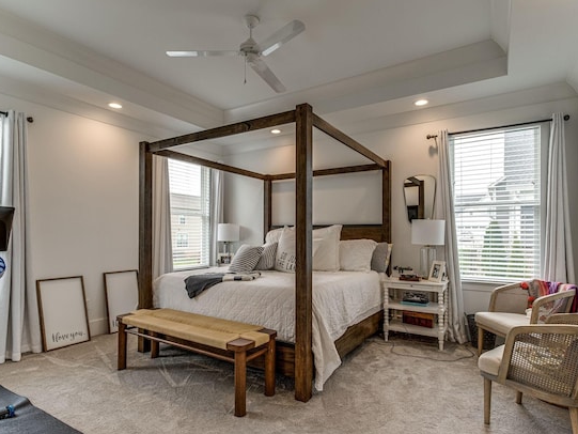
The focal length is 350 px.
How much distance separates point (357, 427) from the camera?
6.88 ft

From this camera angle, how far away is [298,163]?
252 centimetres

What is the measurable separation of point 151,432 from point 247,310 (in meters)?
1.03

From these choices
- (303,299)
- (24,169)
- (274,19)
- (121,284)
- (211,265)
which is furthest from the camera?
(211,265)

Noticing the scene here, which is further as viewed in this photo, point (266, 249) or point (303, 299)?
point (266, 249)

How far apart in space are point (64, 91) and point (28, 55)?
23.4 inches

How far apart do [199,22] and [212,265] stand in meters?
3.62

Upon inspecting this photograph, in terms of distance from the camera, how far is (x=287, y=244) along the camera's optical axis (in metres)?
4.18

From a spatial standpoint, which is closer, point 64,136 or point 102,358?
point 102,358

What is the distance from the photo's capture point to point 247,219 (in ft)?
18.5

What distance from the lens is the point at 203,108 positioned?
15.8ft

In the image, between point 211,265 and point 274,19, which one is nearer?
point 274,19

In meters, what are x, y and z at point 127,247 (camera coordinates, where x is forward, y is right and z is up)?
(4.46, -2.06, -0.39)

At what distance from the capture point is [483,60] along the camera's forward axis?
10.9ft

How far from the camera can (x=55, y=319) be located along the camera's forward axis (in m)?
3.63

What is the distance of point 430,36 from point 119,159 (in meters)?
3.73

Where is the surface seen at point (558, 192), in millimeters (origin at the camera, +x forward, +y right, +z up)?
(3298, 2576, 228)

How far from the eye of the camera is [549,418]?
85.7 inches

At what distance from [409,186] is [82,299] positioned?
3987 millimetres

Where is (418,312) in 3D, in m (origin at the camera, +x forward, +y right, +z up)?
(3.77, 1.41, -1.04)

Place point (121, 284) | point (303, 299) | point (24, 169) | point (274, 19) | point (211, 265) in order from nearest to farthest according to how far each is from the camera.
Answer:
point (303, 299) < point (274, 19) < point (24, 169) < point (121, 284) < point (211, 265)

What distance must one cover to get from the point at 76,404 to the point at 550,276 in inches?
162

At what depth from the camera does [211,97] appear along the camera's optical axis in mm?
4611
